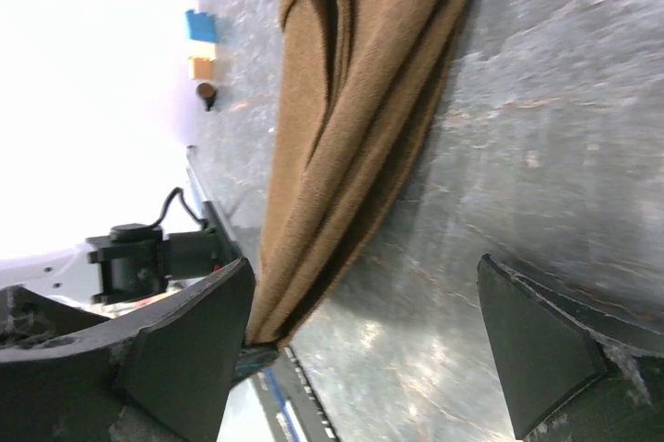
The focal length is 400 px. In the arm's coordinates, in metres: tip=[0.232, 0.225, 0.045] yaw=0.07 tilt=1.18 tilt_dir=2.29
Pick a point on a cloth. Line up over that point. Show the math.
Cloth: pixel (367, 55)
Going straight down, the gripper lands at: (446, 257)
Error right in the picture ~ -0.018 m
Error up in the picture ~ 0.085 m
Picture right, in the arm's axes = (cos(yaw), sin(yaw)) = (cos(0.07), sin(0.07)) = (0.998, 0.070)
Picture up, in the arm's axes = (-sin(yaw), cos(yaw)) = (-0.070, 0.998)
Move = error right * picture right + error up * picture up = -0.018 * (0.998, 0.070) + 0.085 * (-0.070, 0.998) = (-0.024, 0.084) m
Target = tip + move = (0.232, 0.225) + (-0.024, 0.084) = (0.208, 0.309) m
Distance to move = sqrt((-0.024)**2 + 0.084**2) = 0.087 m
Lined up to begin with (within 0.02 m)? 0.087 >= 0.02, so no
